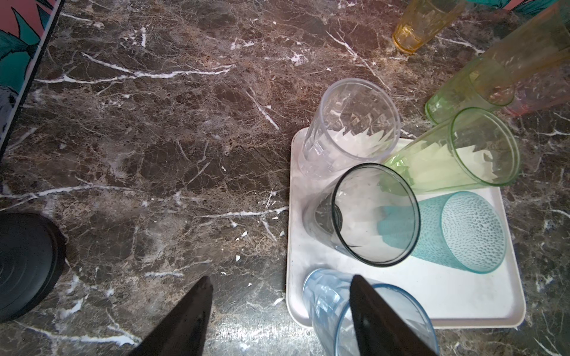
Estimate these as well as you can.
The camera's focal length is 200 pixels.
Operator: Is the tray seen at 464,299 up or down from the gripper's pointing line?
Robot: Down
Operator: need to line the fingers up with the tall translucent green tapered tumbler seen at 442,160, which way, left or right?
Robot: Right
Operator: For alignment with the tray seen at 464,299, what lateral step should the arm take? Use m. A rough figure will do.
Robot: 0.29 meters right
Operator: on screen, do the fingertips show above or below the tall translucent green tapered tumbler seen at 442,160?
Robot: Below
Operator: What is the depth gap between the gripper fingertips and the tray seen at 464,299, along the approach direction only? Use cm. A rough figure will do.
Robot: 13 centimeters
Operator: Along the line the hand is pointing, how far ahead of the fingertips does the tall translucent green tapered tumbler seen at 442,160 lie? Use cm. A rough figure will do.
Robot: 14 centimeters
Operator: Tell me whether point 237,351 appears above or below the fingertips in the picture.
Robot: Below
